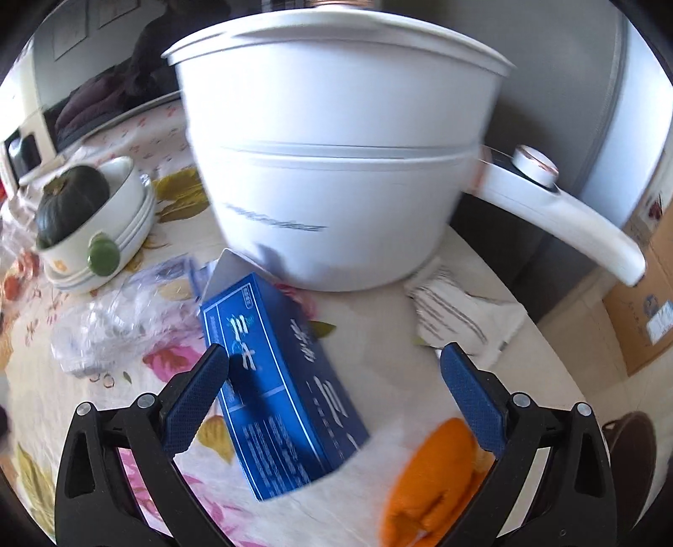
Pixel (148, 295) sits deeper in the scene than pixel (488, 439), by 5in.
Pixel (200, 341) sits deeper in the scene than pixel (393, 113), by 3in.
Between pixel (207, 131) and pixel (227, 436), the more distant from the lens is pixel (227, 436).
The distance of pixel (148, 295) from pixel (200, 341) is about 3in.
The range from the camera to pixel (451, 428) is 5in.
